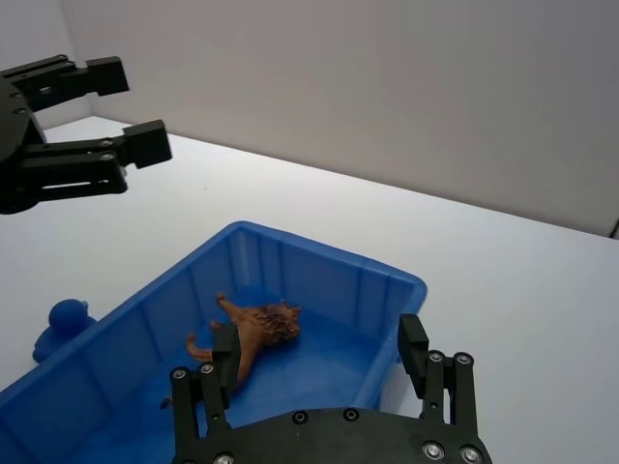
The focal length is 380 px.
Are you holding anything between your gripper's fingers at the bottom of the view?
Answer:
No, the fingers are open with nothing gripped between them.
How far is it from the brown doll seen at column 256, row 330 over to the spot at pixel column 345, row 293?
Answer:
Somewhere around 78 mm.
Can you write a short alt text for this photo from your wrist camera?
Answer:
A robot gripper reaches over a blue bin with a brown toy lion inside, with a blue duck-like toy beside it on a white table.
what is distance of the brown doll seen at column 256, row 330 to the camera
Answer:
The camera is 293 mm from the brown doll seen at column 256, row 330.
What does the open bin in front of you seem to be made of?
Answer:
It seems to be made of plastic.
